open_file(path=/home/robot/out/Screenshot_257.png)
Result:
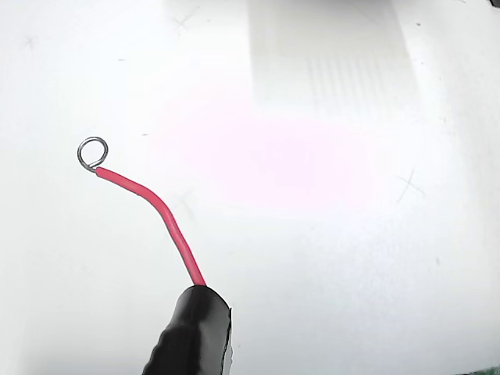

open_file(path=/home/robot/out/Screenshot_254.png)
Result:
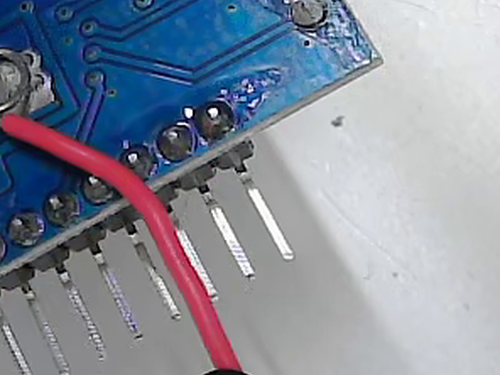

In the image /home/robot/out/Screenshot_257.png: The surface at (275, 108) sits 0.277 metres from the camera.
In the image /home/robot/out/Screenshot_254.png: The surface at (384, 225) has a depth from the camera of 0.203 metres.
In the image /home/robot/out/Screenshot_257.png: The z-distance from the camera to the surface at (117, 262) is 0.246 metres.
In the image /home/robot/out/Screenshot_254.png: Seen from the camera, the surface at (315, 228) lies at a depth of 0.205 metres.
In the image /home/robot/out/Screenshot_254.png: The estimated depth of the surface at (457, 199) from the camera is 0.203 metres.
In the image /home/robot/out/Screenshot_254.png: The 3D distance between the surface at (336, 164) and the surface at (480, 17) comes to 0.038 metres.
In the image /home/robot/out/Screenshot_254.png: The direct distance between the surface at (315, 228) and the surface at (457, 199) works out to 0.025 metres.
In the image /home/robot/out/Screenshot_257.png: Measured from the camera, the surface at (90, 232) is 0.252 metres away.
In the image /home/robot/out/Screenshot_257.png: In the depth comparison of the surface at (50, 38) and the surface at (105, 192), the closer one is the surface at (105, 192).
